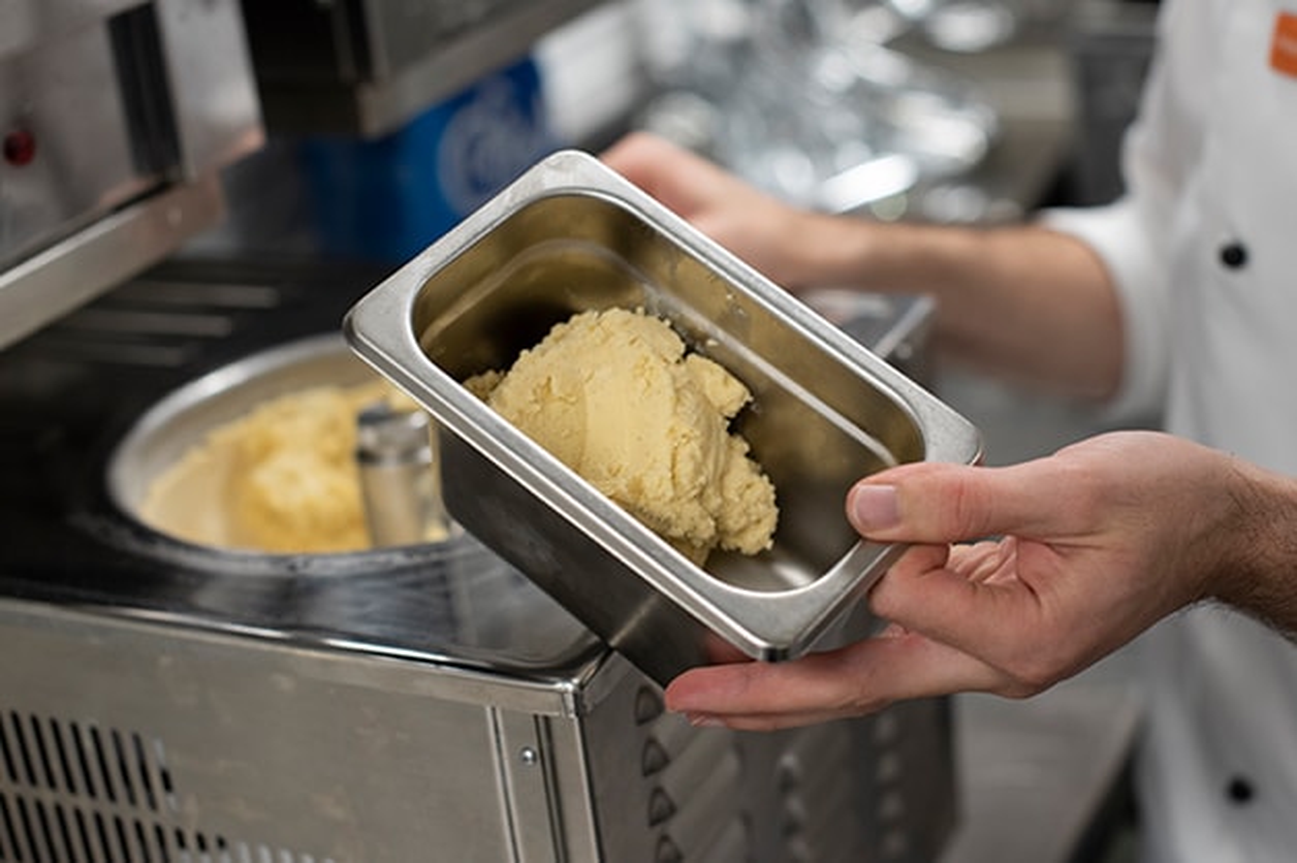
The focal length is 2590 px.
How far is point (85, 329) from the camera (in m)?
1.034
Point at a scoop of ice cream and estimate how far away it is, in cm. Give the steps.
Position in the image: (643, 426)
Edges: (535, 347), (771, 529)
Span in the image = √((771 - 535)² + (529 - 347)²) = 298 px
True span ≈ 8.8 cm
Depth = focal length × true span / span in the image = 2590 × 8.8 / 298 = 76.5 cm
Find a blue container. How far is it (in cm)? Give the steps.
Position in the image: (426, 168)
Edges: (317, 228), (544, 104)
Span in the image = √((544 - 317)² + (228 - 104)²) = 259 px
True span ≈ 12.8 cm
Depth = focal length × true span / span in the image = 2590 × 12.8 / 259 = 128.0 cm
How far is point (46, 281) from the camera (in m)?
0.854
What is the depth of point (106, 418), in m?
0.964
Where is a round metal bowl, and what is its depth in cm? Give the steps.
Position in the image: (201, 422)
Edges: (122, 510), (333, 335)
Span in the image = √((333 - 122)² + (510 - 335)²) = 274 px
True span ≈ 10.4 cm
Depth = focal length × true span / span in the image = 2590 × 10.4 / 274 = 98.3 cm
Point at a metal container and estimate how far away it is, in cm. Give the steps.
Position in the image: (717, 318)
Edges: (426, 250), (872, 579)
Span in the image = √((872 - 426)² + (579 - 250)²) = 554 px
True span ≈ 16.5 cm
Depth = focal length × true span / span in the image = 2590 × 16.5 / 554 = 77.1 cm
